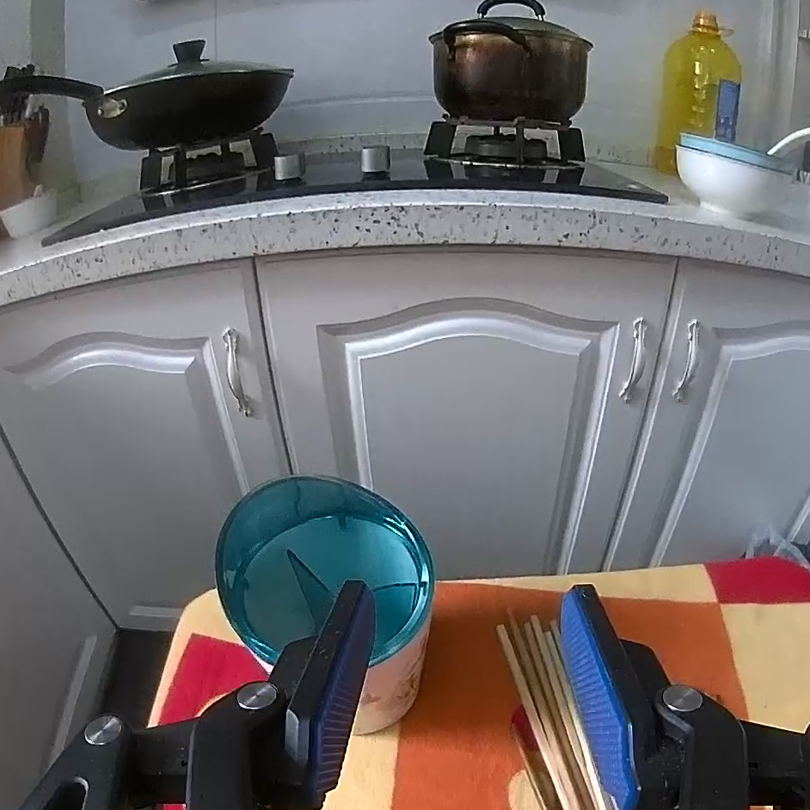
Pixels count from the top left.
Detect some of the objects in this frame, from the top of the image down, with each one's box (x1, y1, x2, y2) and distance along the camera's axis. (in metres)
yellow oil bottle: [654, 11, 741, 174]; 0.684 m
black gas stove: [44, 120, 668, 244]; 0.622 m
white bowl: [676, 138, 794, 218]; 0.464 m

